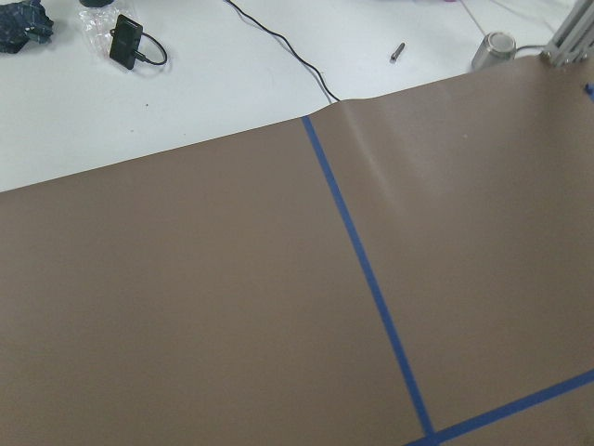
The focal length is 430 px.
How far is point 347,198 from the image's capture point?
522 mm

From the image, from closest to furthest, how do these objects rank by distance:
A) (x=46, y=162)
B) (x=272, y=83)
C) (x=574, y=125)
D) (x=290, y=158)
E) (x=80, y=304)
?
(x=80, y=304), (x=290, y=158), (x=574, y=125), (x=46, y=162), (x=272, y=83)

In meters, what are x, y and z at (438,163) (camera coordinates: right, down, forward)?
(0.178, -0.078, 0.546)

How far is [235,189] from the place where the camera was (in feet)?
1.707

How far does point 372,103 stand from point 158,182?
297mm

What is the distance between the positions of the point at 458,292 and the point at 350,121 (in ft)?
0.830

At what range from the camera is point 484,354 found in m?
0.454

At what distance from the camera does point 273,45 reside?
752mm

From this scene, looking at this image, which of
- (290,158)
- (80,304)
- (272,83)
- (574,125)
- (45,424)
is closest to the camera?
(45,424)

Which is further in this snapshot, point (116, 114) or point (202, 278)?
point (116, 114)

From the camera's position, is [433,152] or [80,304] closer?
[80,304]

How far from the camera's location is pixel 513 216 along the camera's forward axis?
0.521 metres

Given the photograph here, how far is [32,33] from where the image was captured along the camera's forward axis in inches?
27.77

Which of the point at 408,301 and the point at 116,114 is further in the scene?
the point at 116,114

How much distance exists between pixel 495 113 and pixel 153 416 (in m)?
0.551

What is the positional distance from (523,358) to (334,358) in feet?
0.658

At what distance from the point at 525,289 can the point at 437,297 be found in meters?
0.102

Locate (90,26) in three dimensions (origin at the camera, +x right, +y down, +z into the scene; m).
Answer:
(-0.360, -0.346, 0.749)

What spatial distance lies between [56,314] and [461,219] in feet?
1.526

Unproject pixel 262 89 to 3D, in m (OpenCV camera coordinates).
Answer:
(-0.058, -0.224, 0.712)

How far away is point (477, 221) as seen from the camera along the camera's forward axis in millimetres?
516

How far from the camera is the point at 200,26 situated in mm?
763

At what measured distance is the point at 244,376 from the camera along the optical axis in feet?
1.430
